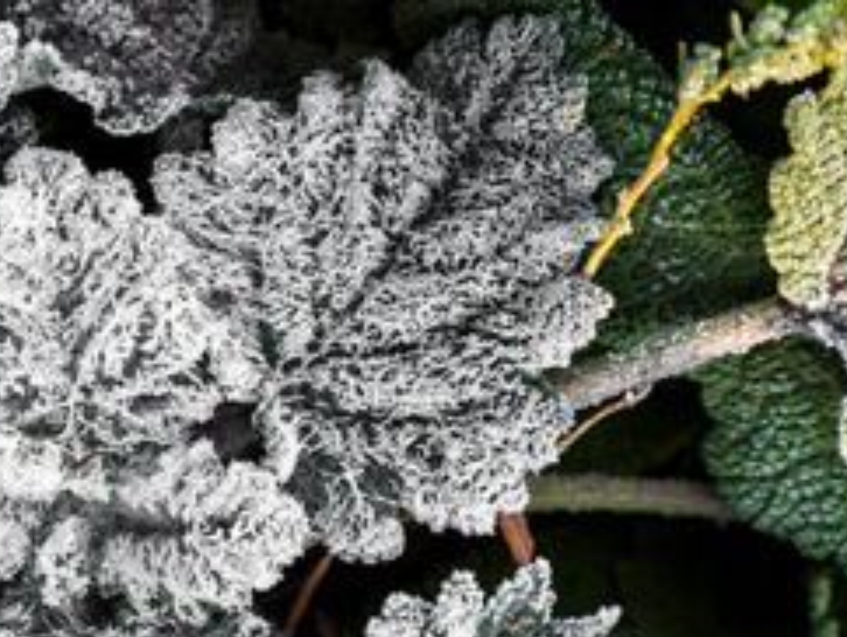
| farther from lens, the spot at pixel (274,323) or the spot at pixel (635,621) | The spot at pixel (635,621) |
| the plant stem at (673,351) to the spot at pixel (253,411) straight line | 8 centimeters |
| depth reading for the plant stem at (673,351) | 43 centimeters |
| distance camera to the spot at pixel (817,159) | 41 centimeters |
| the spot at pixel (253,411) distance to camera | 43 centimeters |
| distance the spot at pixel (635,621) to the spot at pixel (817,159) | 12 centimeters |
